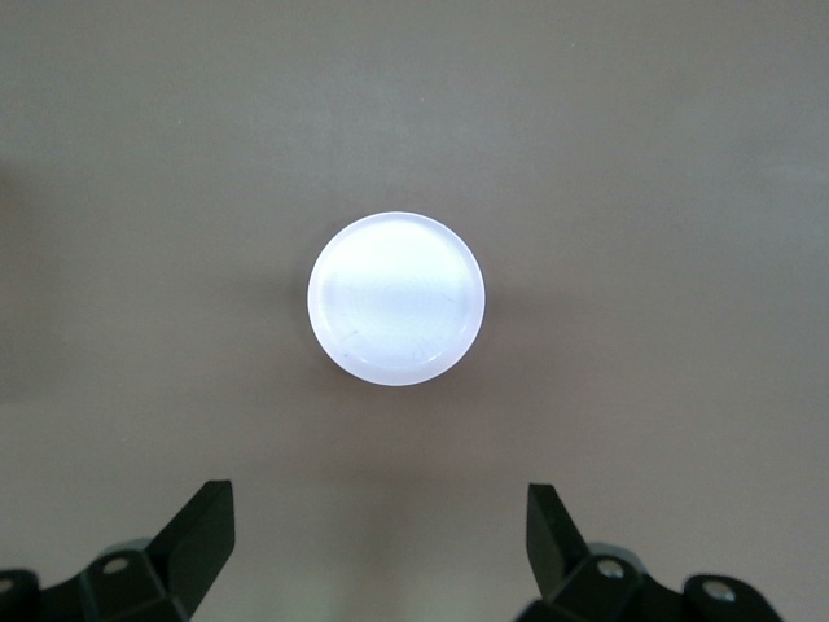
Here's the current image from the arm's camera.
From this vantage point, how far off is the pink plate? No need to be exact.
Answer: 54 cm.
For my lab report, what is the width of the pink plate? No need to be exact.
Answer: 19 cm.
